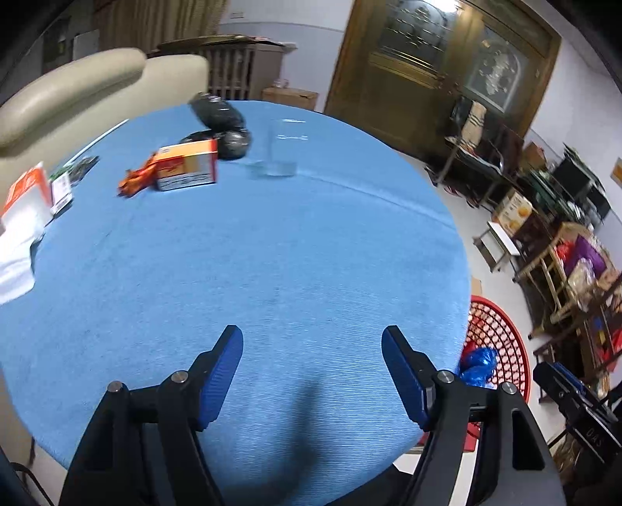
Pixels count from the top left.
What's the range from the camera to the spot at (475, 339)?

Its depth is about 36.5 cm.

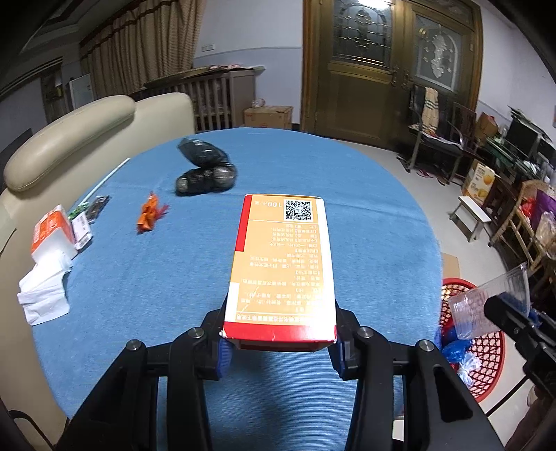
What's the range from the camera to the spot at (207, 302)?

Its depth is about 22.4 cm.

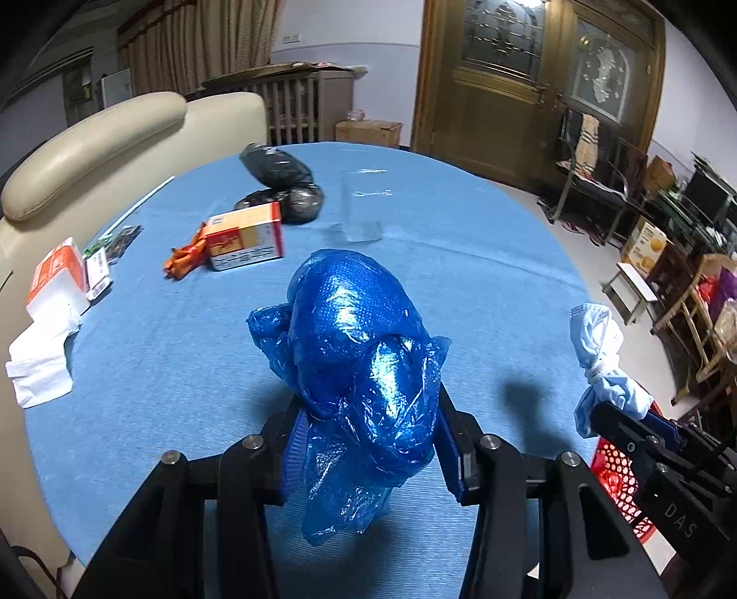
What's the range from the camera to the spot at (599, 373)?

Its depth is about 12.2 cm.

